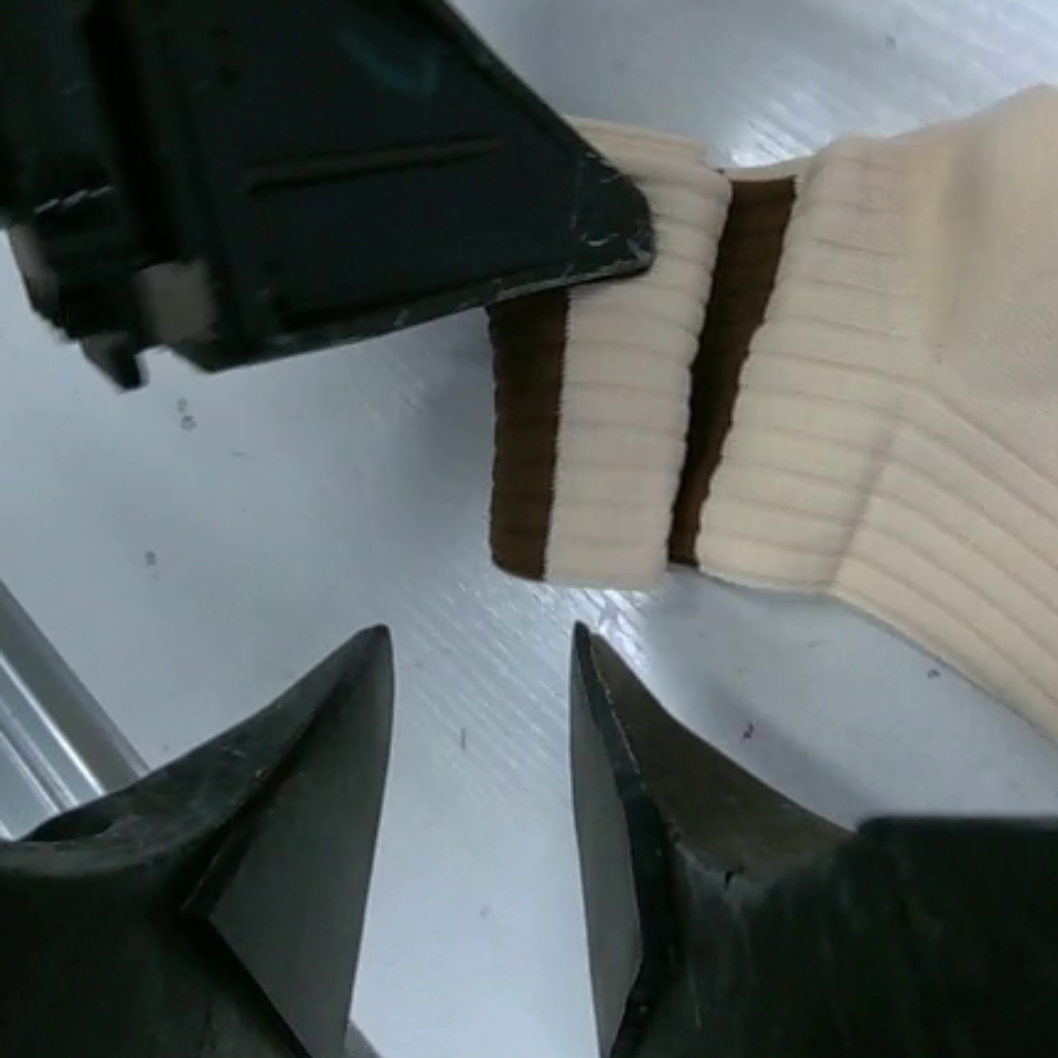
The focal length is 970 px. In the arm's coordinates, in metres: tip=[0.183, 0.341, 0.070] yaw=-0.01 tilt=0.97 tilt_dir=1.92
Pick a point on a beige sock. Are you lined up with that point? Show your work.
Beige sock: pixel (997, 436)
Going straight down, the gripper lands at: (622, 627)
Gap right in the image ≈ 0.072 m
Gap up in the image ≈ 0.037 m
Image right, in the arm's axes = (cos(yaw), sin(yaw)) = (cos(-0.01), sin(-0.01)) = (1.000, -0.010)
Image up, in the arm's axes = (-sin(yaw), cos(yaw)) = (0.010, 1.000)
Move = gap right × image right + gap up × image up = 0.072 × (1.000, -0.010) + 0.037 × (0.010, 1.000) = (0.072, 0.036) m
Goal = tip + move = (0.183, 0.341) + (0.072, 0.036) = (0.255, 0.377) m
Distance to move = √(0.072² + 0.036²) = 0.080 m
Lined up (within 0.02 m)? 0.080 ≥ 0.02, so no
